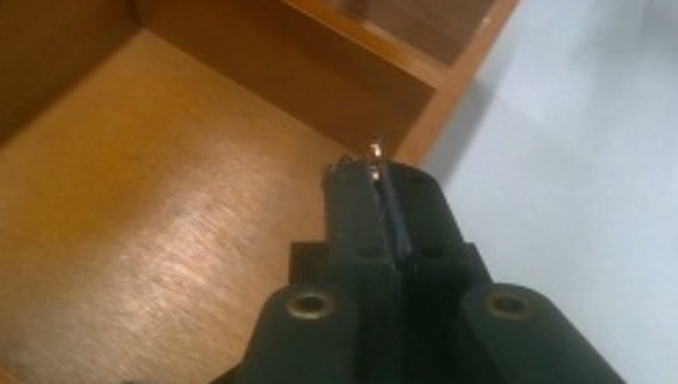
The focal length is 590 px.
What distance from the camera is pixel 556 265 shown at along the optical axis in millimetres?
214

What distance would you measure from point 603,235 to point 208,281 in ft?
0.48

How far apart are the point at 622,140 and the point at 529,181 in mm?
54

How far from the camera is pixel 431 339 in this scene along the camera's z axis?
8.0 centimetres

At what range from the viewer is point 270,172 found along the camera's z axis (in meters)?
0.20

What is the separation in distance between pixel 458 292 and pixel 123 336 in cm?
11.8

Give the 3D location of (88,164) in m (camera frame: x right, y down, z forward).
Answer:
(-0.081, -0.009, 0.188)

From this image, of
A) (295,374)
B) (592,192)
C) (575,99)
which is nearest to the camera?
(295,374)

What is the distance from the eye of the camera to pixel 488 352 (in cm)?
6.3

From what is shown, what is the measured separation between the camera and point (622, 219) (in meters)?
0.23

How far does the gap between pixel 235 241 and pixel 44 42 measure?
0.09 meters

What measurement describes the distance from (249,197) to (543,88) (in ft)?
0.46

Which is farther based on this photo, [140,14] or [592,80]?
[592,80]

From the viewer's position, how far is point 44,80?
0.630 feet

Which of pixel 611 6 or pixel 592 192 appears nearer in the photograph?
pixel 592 192

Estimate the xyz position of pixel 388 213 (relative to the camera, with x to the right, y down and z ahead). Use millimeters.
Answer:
(8, 3, 94)

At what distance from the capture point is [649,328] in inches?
8.27

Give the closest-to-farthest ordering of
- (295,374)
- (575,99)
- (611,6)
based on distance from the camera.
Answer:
(295,374), (575,99), (611,6)

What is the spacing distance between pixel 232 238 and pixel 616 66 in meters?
0.20

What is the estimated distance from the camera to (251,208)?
0.20 metres

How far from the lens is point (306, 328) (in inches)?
2.67

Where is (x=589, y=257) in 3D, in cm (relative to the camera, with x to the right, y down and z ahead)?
(9.1, 2.4, 21.9)

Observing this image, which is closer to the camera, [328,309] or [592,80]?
[328,309]
